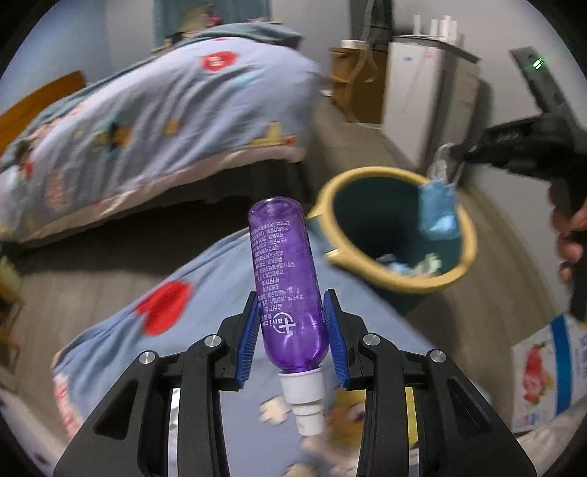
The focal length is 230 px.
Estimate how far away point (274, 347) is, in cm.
10.1
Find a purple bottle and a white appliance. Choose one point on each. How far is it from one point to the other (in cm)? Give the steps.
Purple bottle: pixel (292, 325), depth ≈ 10.1 cm
White appliance: pixel (433, 78), depth ≈ 51.0 cm
Difference in the image plane ≈ 77.2 cm
Depth difference = 51.0 − 10.1 = 40.9 cm
Distance = √(difference in the image plane² + depth difference²) = √(77.2² + 40.9²) = 87.4 cm
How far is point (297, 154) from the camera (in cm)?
32.7
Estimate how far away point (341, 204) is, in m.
0.38
